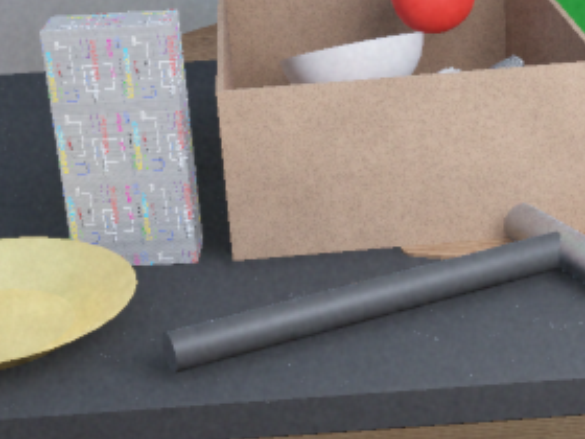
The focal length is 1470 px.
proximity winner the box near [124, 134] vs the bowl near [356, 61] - The box.
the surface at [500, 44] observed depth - 135.6 centimetres.
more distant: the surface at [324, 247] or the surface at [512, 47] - The surface at [512, 47].
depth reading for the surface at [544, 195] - 100.8 centimetres.
